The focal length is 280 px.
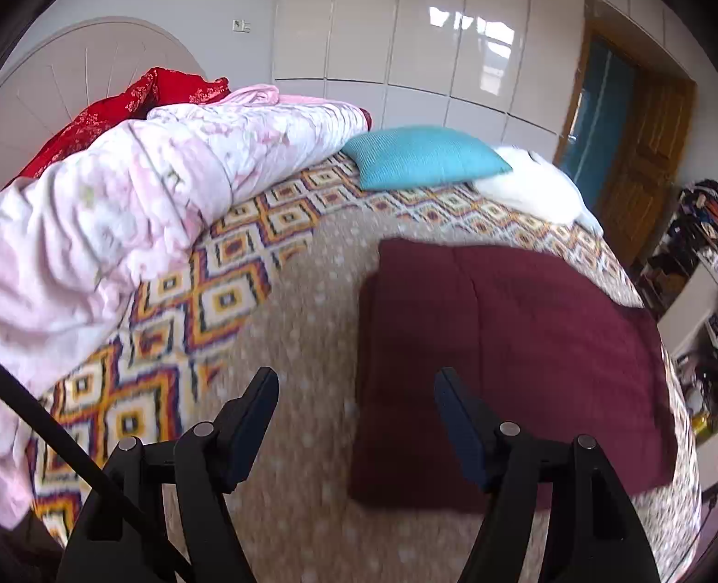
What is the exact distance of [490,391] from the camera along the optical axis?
22.0 cm

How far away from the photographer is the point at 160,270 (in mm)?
397

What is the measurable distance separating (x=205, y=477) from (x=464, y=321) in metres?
0.26

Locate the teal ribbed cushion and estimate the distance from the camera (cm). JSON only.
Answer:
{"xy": [425, 156], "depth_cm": 64.3}

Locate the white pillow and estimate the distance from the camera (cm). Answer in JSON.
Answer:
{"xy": [535, 184], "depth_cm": 65.9}

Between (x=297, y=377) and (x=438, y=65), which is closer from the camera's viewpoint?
(x=297, y=377)

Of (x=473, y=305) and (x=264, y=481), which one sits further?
(x=473, y=305)

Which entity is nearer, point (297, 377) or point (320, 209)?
point (297, 377)

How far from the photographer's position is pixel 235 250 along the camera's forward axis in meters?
0.47

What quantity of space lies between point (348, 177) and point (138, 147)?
0.56 meters

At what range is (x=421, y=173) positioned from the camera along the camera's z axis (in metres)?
0.65

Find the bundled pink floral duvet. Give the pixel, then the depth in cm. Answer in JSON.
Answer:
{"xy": [129, 212], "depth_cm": 32.3}

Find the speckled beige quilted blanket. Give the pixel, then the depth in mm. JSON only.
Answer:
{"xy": [305, 322], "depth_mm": 363}

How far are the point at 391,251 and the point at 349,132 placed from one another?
70.8 cm

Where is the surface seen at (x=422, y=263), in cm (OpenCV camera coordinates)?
(7.4, -3.3, 32.3)

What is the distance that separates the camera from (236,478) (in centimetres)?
6.2

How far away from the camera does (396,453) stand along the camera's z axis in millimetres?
211

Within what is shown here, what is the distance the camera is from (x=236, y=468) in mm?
64

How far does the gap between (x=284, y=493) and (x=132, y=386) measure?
0.23 m

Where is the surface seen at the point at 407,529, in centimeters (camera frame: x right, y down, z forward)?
(4.6, 22.1, 19.3)

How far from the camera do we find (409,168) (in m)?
0.64
